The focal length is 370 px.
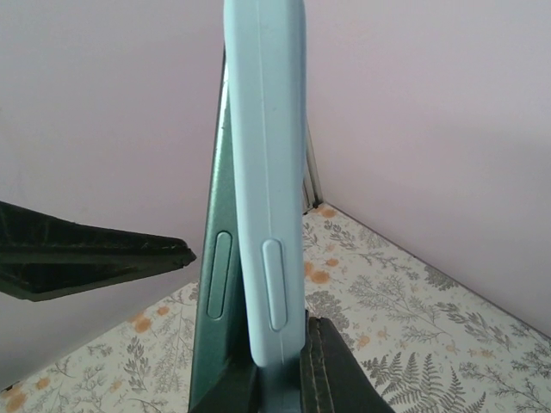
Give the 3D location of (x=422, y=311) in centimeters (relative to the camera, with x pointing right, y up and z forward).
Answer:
(21.1, -15.2, 52.4)

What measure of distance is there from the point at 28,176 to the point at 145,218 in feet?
0.605

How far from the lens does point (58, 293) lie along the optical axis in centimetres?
14.3

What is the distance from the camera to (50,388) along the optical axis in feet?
1.857

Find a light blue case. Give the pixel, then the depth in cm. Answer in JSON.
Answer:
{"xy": [265, 129], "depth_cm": 5.8}

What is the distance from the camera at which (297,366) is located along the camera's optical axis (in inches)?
2.87

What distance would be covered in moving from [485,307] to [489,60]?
1.086ft

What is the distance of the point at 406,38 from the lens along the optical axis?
1.405 feet

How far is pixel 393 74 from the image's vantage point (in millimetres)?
474

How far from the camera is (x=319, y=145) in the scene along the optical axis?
28.50 inches

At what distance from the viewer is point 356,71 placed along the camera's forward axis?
1.747ft

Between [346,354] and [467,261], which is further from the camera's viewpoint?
[467,261]

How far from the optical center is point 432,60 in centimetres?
41.4

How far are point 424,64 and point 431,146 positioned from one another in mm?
106

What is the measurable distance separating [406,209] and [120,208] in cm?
47.3

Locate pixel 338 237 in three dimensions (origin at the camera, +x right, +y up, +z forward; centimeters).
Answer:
(11.9, -5.9, 69.3)

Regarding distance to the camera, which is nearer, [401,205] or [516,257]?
[516,257]

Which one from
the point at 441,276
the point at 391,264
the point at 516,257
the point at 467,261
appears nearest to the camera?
the point at 516,257
